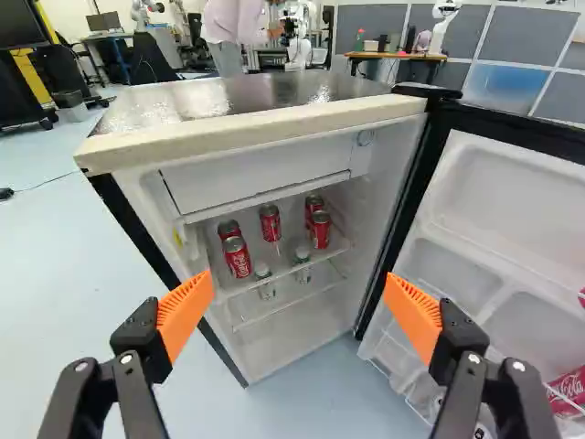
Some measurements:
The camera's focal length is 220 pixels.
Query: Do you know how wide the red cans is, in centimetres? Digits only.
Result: 5.7
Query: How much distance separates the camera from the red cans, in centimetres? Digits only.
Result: 51.5
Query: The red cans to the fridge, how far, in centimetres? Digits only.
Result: 33.4
